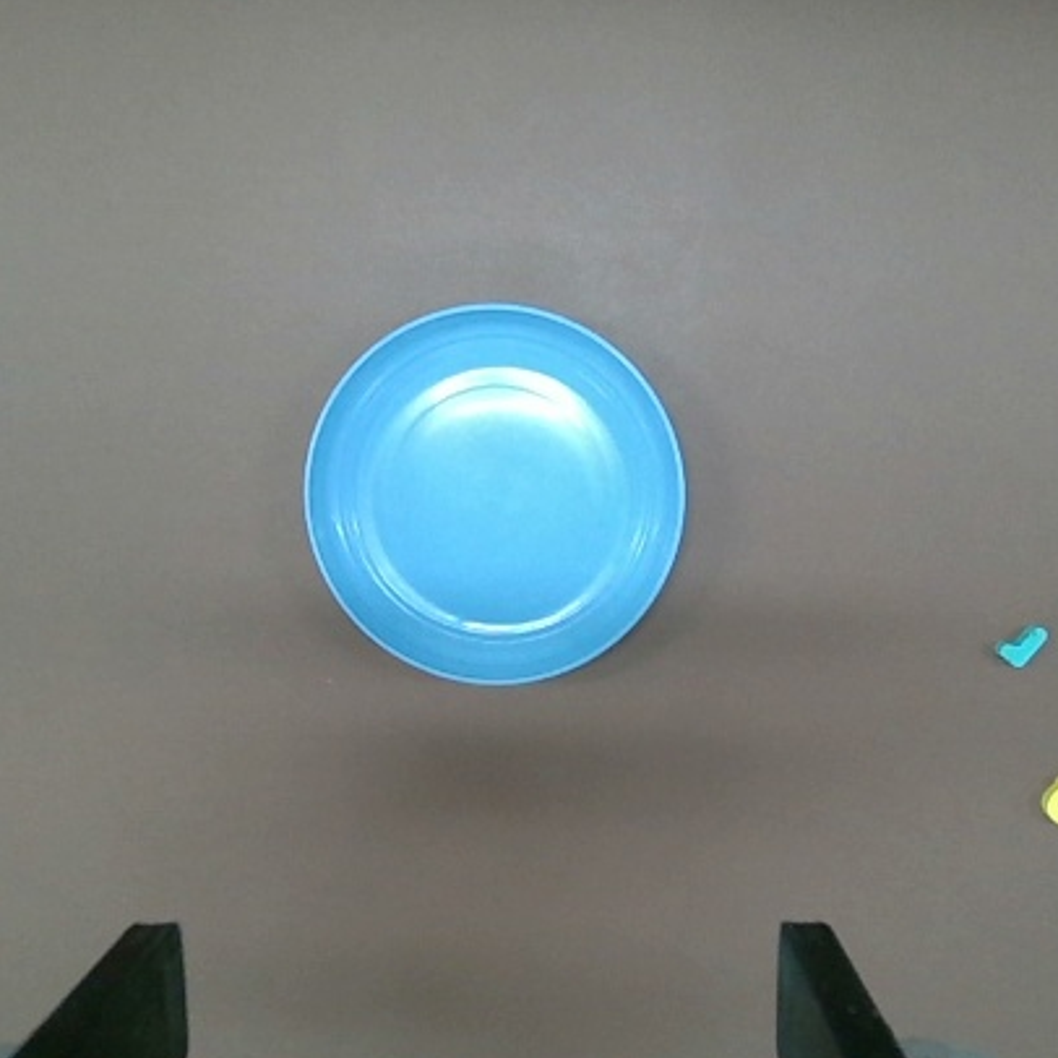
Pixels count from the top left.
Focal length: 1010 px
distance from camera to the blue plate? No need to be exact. about 54 centimetres
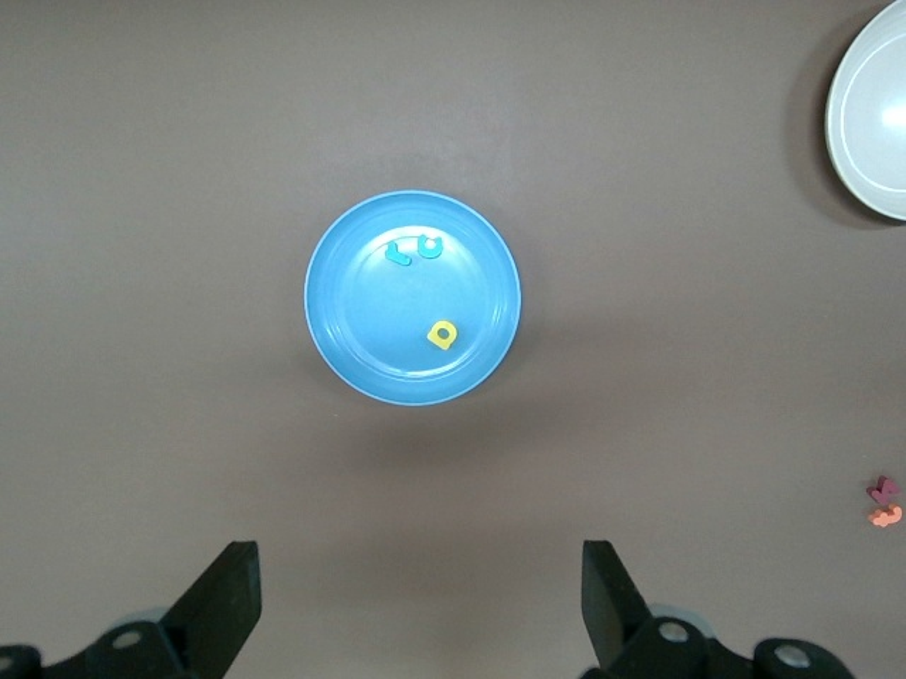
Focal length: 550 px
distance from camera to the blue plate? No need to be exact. about 51 centimetres
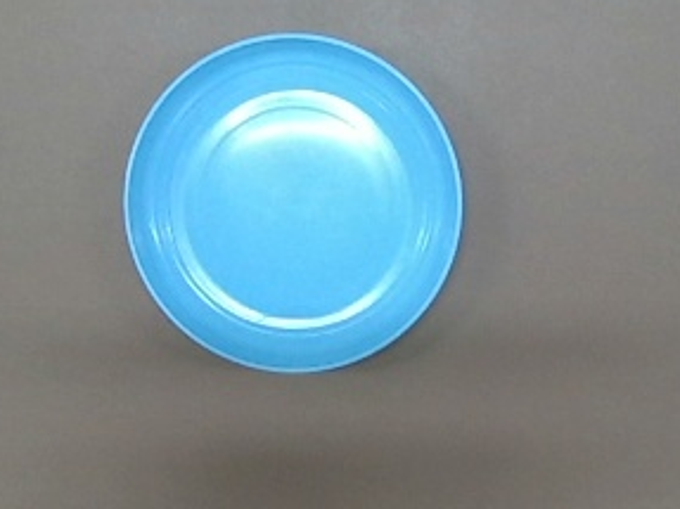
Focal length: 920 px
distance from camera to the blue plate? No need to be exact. about 55 centimetres
